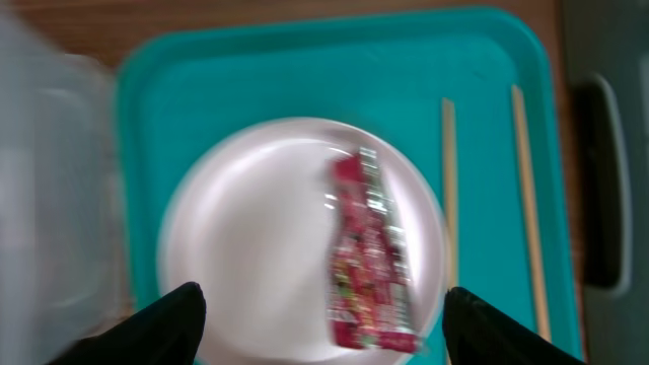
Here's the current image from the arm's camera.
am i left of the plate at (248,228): No.
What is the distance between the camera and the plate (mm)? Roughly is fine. 236 mm.
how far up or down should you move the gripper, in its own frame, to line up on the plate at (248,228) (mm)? 61 mm down.
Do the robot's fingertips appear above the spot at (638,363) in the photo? Yes.
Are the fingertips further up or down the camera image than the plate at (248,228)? Down.
